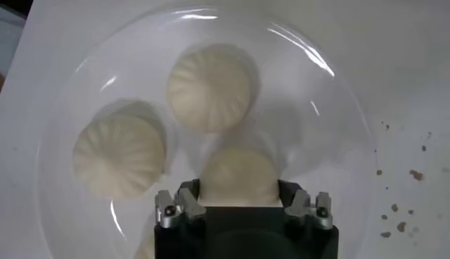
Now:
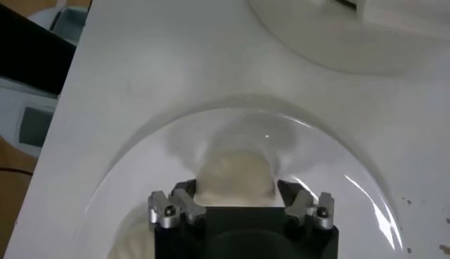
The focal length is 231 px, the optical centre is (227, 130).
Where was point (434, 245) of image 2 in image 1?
[406, 171]
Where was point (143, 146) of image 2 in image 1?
[119, 39]
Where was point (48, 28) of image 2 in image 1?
out of view
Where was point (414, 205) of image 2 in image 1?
[393, 131]
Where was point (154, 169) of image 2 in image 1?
[130, 66]
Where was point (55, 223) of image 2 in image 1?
[31, 115]
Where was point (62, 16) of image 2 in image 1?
out of view
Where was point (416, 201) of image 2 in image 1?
[395, 127]
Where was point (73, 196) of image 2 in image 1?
[49, 91]
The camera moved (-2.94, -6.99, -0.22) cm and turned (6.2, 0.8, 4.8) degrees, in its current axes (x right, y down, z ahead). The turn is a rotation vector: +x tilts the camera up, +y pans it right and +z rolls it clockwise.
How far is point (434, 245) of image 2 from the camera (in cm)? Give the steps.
In image 1: (406, 171)
Lens distortion: small
Without the rotation = (406, 171) rotated by (-6.2, -0.8, -4.8) degrees = (409, 181)
Parallax in y = 181 - 245 = -64 px
Pixels from centre = 181 - 130 = 51 px
Depth = (focal length × move down - pixels from centre × move ahead) / parallax = (231 × (-6.99) - 51 × (-0.22)) / (-64) = (-1614.69 - (-11.22)) / (-64) = -1603.47 / (-64) = 25.1 cm
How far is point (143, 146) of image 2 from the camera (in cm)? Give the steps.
In image 1: (119, 39)
Lens distortion: small
Without the rotation = (119, 39) rotated by (-6.2, -0.8, -4.8) degrees = (113, 75)
Parallax in y = 75 - 146 = -71 px
Pixels from centre = 75 - 130 = -55 px
Depth = (focal length × move down - pixels from centre × move ahead) / parallax = (231 × (-6.99) - (-55) × (-0.22)) / (-71) = (-1614.69 - 12.1) / (-71) = -1626.79 / (-71) = 22.9 cm
